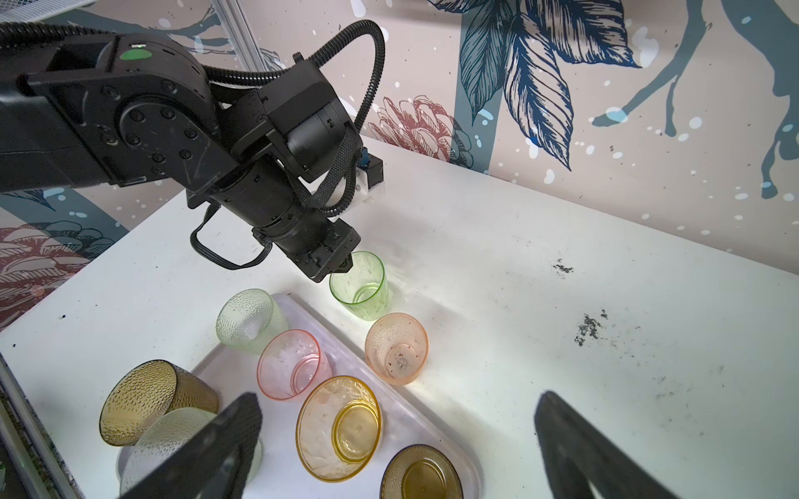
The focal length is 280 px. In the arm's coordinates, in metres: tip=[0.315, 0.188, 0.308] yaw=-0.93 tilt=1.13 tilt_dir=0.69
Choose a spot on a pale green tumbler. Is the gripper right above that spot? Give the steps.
Pale green tumbler: at (359, 288)
Spot straight below the gripper: (419, 451)
Gap right in the image ≈ -0.082 m
Gap up in the image ≈ 0.195 m
Image right, in the arm's axes = (cos(yaw), sin(yaw)) = (cos(-0.93), sin(-0.93)) = (0.598, -0.802)
Image up, in the arm's axes = (-sin(yaw), cos(yaw)) = (0.802, 0.598)
Move = gap right * image right + gap up * image up = -0.082 * (0.598, -0.802) + 0.195 * (0.802, 0.598) = (0.107, 0.182) m
Target = tip + move = (0.315, 0.188) + (0.107, 0.182) = (0.422, 0.370) m
Distance to move = sqrt(0.107^2 + 0.182^2) = 0.211 m
Lined up (within 0.02 m)? 0.211 >= 0.02, so no
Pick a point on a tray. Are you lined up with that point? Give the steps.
Tray: at (226, 369)
Spot straight below the gripper: (419, 451)
Gap right in the image ≈ -0.274 m
Gap up in the image ≈ 0.097 m
Image right, in the arm's axes = (cos(yaw), sin(yaw)) = (cos(-0.93), sin(-0.93)) = (0.598, -0.802)
Image up, in the arm's axes = (-sin(yaw), cos(yaw)) = (0.802, 0.598)
Move = gap right * image right + gap up * image up = -0.274 * (0.598, -0.802) + 0.097 * (0.802, 0.598) = (-0.086, 0.278) m
Target = tip + move = (0.315, 0.188) + (-0.086, 0.278) = (0.229, 0.466) m
Distance to move = sqrt((-0.086)^2 + 0.278^2) = 0.291 m
Lined up (within 0.02 m)? 0.291 >= 0.02, so no
